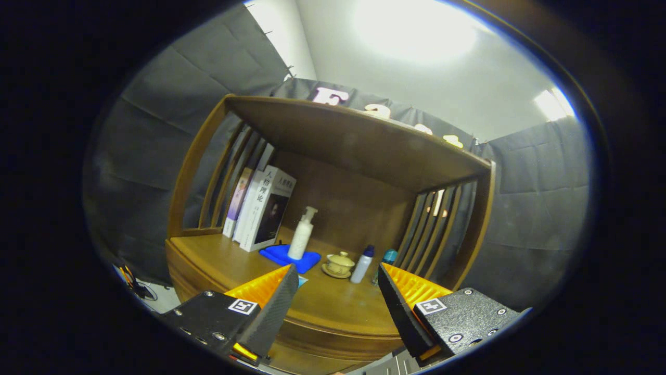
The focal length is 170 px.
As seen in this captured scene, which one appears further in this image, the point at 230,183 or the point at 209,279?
the point at 230,183

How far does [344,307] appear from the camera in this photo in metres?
0.271

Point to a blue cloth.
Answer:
(283, 255)

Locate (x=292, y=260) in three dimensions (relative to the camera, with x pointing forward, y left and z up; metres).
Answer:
(0.410, 0.120, -0.201)

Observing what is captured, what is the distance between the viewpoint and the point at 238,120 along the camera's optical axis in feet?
2.872

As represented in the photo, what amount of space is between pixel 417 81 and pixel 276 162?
5.597 ft

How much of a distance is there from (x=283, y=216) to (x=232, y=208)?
188 millimetres

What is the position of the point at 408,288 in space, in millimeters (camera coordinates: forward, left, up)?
(94, -49, -75)

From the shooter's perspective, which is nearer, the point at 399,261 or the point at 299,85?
the point at 399,261

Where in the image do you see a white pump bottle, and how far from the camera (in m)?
(302, 234), 0.459 m

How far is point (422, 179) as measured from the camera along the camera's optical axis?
1.410ft

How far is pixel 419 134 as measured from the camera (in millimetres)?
235

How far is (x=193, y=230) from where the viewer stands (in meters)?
0.312

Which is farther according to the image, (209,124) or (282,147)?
(282,147)

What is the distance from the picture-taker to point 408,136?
255 mm

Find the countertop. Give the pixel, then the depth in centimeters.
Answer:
(333, 307), 26.2 centimeters

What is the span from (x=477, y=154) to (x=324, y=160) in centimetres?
144.3

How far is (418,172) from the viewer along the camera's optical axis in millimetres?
396

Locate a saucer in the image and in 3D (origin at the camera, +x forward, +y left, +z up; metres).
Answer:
[335, 276], at (0.414, 0.004, -0.254)

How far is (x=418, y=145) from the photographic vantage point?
0.885ft

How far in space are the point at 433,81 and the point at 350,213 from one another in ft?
5.663
